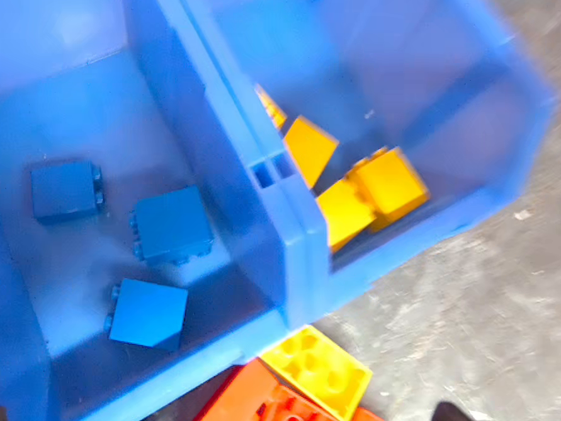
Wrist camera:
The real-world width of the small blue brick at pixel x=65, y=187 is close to 4.4 cm.
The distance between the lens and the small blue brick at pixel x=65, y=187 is 27.4 cm.
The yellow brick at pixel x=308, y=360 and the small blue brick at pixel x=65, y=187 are 18.2 cm apart.
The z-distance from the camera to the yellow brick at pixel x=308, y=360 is 25.4 cm.
